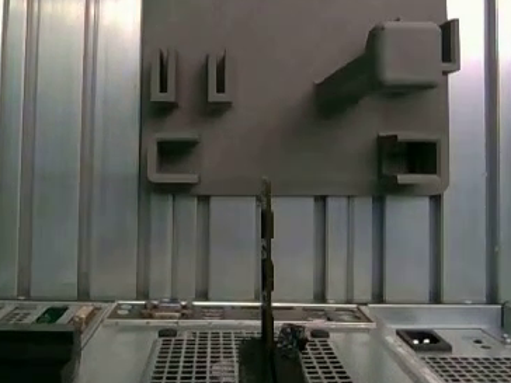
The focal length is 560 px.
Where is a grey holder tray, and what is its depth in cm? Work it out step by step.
Location: (301, 42)
Edges: (142, 34), (458, 34)
Size in pixels = 458 - 142 = 316 px
Real size: about 20.3 cm
Distance = focal length * real size / size in pixels = 560 * 20.3 / 316 = 36.0 cm
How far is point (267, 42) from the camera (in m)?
0.375
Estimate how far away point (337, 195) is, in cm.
37.7
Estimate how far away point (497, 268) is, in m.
0.378
